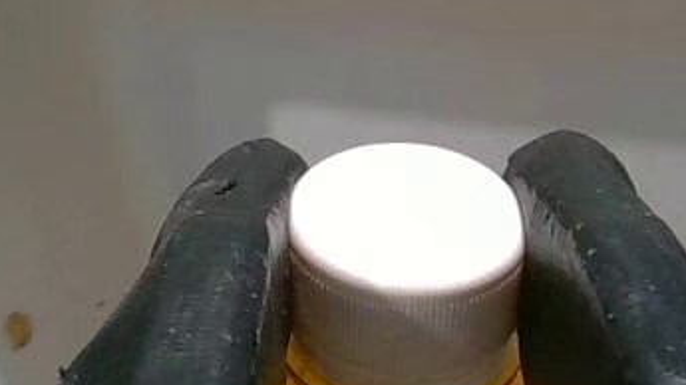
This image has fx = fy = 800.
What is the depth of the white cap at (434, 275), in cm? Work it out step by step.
Physical size ≈ 2.2 cm
Endpoints: (295, 275), (517, 275)
Size in pixels = 517 - 295 = 222 px
Depth = focal length · physical size / size in pixels = 800 · 2.2 / 222 = 7.9 cm
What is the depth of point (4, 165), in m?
0.24
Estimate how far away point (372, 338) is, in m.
0.08
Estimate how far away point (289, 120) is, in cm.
24.6
